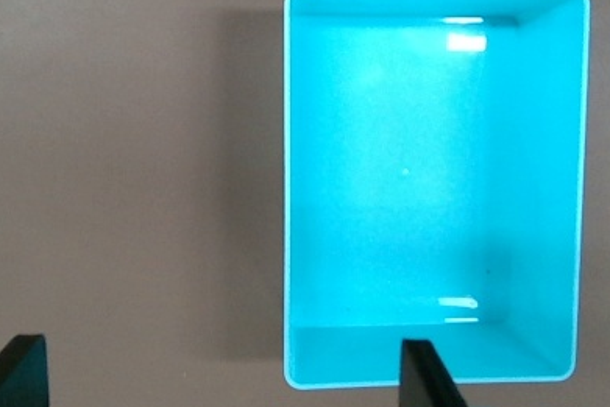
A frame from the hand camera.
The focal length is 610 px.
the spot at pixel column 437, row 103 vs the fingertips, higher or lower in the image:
higher
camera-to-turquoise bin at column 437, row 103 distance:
57.0 cm
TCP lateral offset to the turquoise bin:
right 17.4 cm
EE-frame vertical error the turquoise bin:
up 4.0 cm
